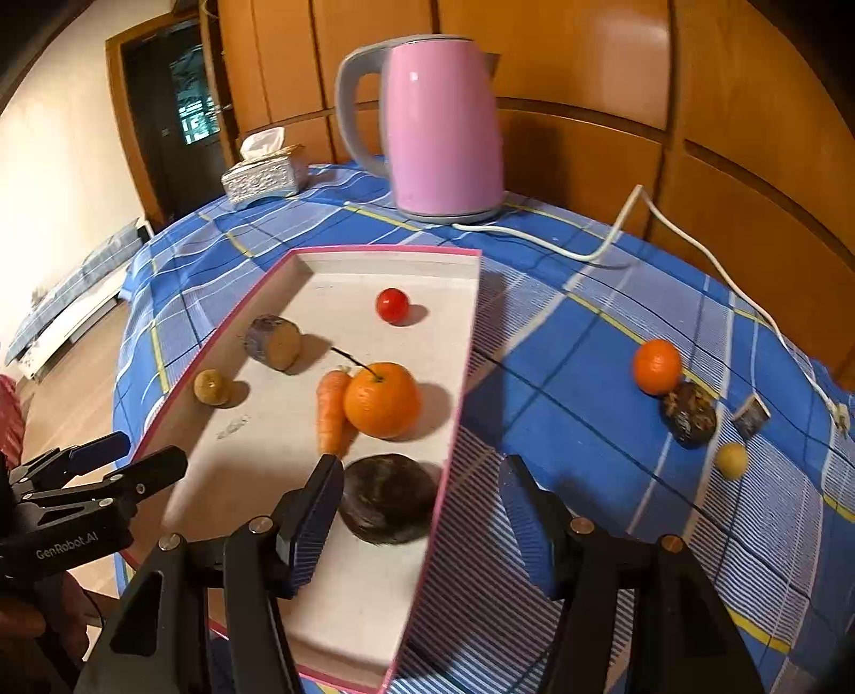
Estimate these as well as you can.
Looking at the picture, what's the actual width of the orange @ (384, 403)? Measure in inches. ~1.6 in
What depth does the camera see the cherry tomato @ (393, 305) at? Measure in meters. ~0.231 m
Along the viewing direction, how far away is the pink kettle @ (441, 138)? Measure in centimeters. ~28.7 cm
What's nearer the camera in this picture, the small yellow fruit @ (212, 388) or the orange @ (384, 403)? The orange
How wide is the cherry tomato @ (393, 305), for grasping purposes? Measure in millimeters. ~26 mm
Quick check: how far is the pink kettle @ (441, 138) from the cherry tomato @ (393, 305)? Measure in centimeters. ~21.4 cm
